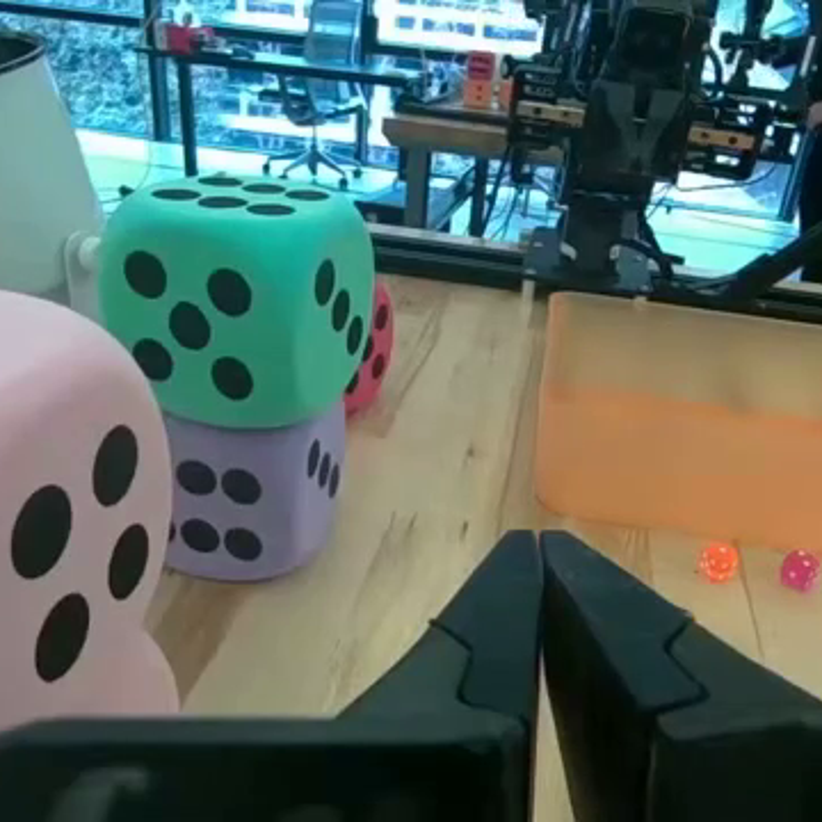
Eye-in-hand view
<question>Of the teal cube at <236, 263> or the small dice at <800, 562>, which one would someone be wrong to call the one on the left in this photo?
(a) the teal cube
(b) the small dice</question>
<answer>b</answer>
<question>Suppose the robot spins its wrist half a turn around the camera's viewing axis. Would the small dice at <800, 562> then appear right or left of the teal cube at <236, 263>?
(a) left
(b) right</question>
<answer>a</answer>
<question>If a horizontal line sweeps up the photo from its bottom edge, which would it touch first, the teal cube at <236, 263> or the small dice at <800, 562>?
(a) the small dice
(b) the teal cube</question>
<answer>a</answer>
